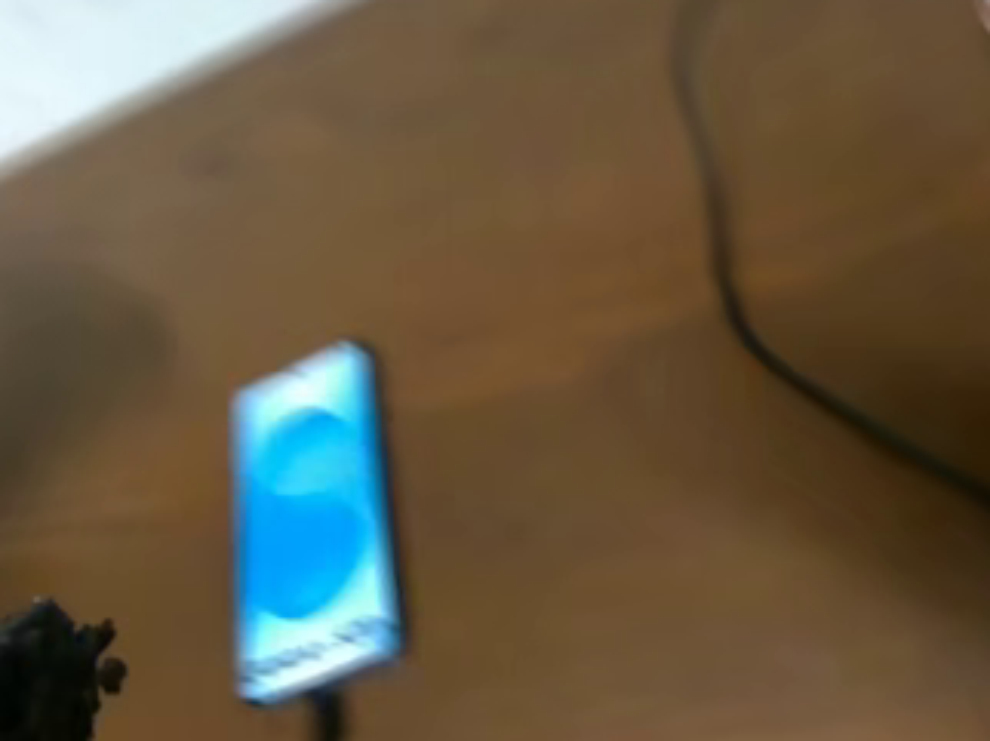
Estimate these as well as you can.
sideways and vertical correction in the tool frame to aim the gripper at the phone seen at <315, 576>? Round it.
Go 11 cm left and 20 cm down.
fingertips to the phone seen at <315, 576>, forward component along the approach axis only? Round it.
Roughly 27 cm.
